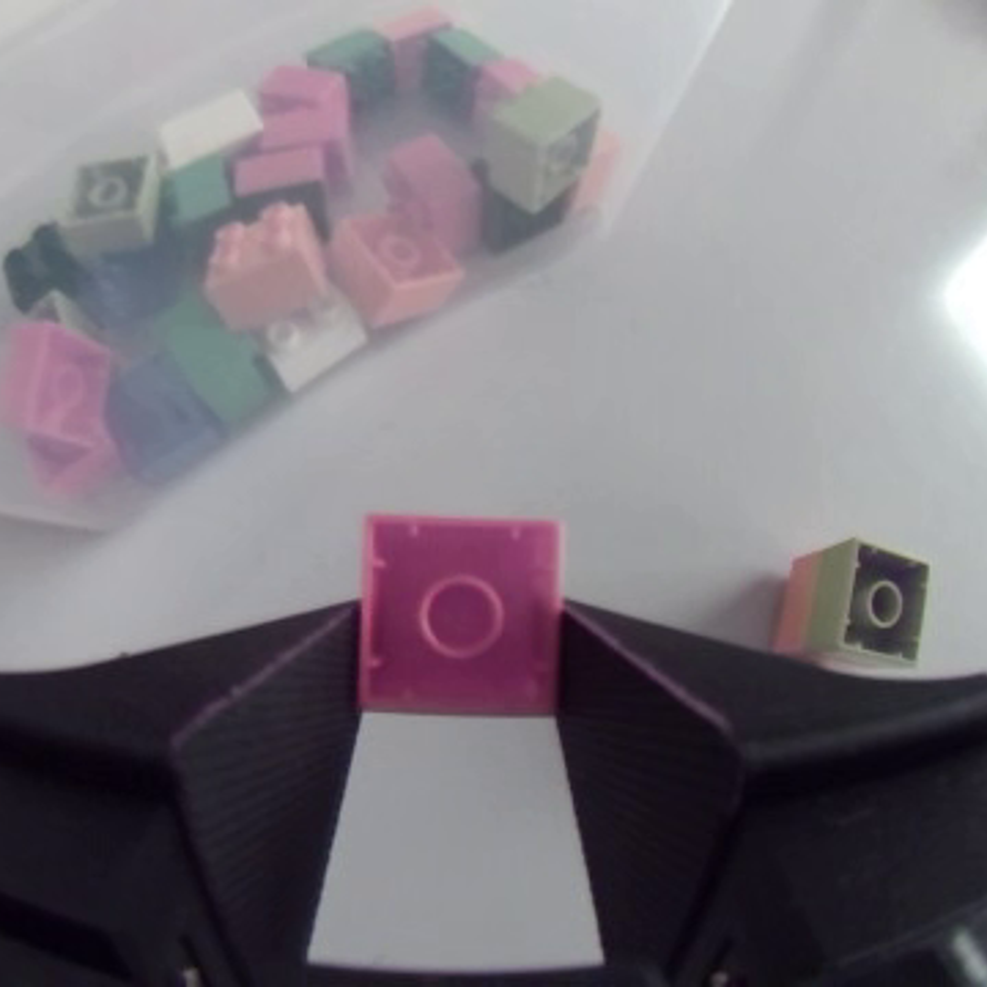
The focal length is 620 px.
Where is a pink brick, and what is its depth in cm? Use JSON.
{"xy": [461, 610], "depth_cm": 9.4}
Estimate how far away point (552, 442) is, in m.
0.198
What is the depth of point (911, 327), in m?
0.215
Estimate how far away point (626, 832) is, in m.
0.061
